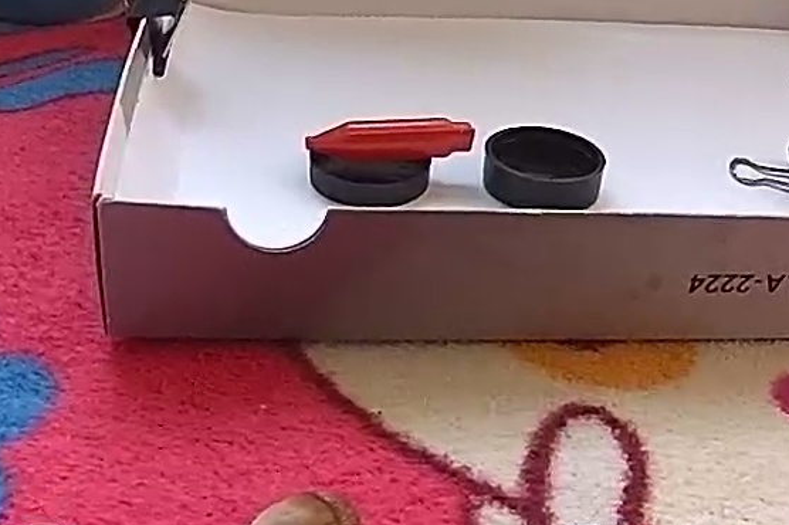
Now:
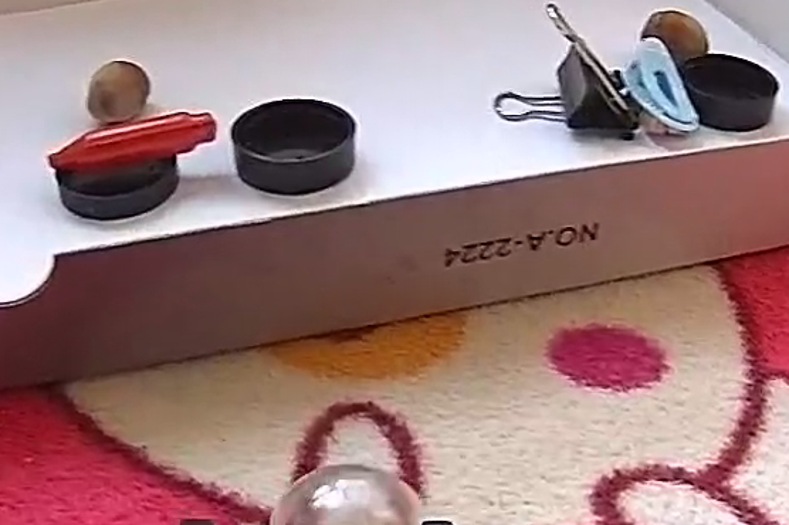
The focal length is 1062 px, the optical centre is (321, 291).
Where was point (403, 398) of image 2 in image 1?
[634, 408]
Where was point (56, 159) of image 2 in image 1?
[313, 142]
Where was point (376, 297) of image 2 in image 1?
[619, 311]
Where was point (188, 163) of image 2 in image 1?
[440, 169]
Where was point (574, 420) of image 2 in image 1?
out of view
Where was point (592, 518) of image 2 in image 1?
out of view
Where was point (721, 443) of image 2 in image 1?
out of view
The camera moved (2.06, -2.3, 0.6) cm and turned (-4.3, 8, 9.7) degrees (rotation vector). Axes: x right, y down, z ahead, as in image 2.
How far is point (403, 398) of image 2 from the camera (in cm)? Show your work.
In image 1: (634, 408)
Lens distortion: too large to triangulate
Depth by eye ~ 22.2 cm
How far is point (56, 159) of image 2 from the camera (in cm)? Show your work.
In image 1: (313, 142)
Lens distortion: small
With the camera's turn undone = (313, 142) rotated by (4.3, -8, -9.7) degrees = (130, 74)
Parallax in y = 74 - 159 = -85 px
Pixels from centre = 74 - 291 = -217 px
Depth = (focal length * move down - pixels from centre * move ahead) / parallax = (1062 * (-2.3) - (-217) * 0.6) / (-85) = (-2442.6 - (-130.2)) / (-85) = -2312.4 / (-85) = 27.2 cm
